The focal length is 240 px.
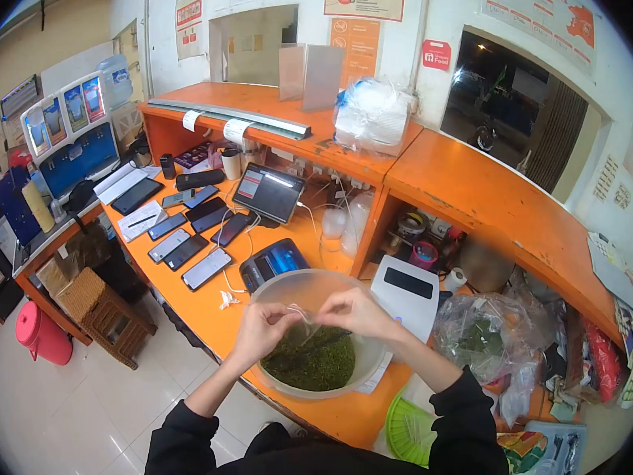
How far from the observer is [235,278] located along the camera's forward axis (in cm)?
69.0

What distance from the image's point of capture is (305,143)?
50.8 cm

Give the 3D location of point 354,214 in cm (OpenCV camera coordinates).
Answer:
(10.5, -6.4, 67.2)

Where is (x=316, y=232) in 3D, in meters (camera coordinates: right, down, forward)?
(0.001, -0.019, 0.867)

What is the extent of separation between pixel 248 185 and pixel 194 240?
284 millimetres

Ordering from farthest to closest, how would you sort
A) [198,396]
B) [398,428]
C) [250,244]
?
[250,244] > [398,428] > [198,396]

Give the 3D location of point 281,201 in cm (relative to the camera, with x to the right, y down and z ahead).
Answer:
(-11.8, -12.1, 81.8)

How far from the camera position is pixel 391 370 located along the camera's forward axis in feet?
1.88

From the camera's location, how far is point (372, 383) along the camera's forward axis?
0.49 metres

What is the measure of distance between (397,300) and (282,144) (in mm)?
447

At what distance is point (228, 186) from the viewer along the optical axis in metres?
1.05

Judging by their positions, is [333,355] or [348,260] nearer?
[333,355]

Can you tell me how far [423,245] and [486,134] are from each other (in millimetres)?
5048

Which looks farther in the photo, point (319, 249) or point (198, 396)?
point (319, 249)

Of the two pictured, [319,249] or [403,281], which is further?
[319,249]

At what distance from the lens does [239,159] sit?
1055mm

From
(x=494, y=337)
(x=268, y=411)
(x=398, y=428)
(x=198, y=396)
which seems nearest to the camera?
(x=198, y=396)

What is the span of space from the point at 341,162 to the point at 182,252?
609 millimetres

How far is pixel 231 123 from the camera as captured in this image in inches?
22.82

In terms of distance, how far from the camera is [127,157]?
3.954ft

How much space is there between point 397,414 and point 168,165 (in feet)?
4.47

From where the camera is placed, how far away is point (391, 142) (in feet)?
1.48

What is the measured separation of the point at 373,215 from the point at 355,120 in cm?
21.9
